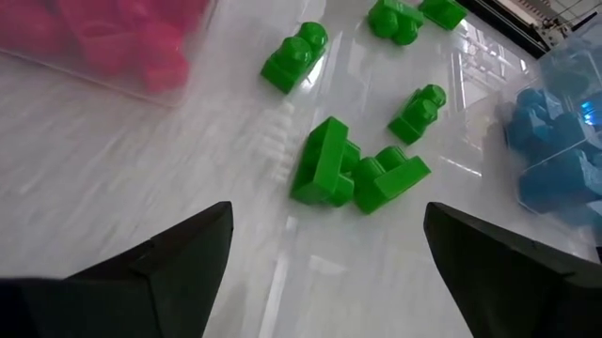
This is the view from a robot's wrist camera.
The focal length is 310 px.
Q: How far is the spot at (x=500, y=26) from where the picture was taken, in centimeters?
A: 54.9 cm
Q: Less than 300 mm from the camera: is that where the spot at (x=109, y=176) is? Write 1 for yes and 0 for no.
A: 1
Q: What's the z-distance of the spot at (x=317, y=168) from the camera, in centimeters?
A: 21.2 cm
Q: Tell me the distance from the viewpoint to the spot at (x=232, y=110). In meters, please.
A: 0.241 m
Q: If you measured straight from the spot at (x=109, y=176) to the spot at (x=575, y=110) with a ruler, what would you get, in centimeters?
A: 47.9 cm
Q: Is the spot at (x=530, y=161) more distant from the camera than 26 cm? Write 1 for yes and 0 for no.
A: 1
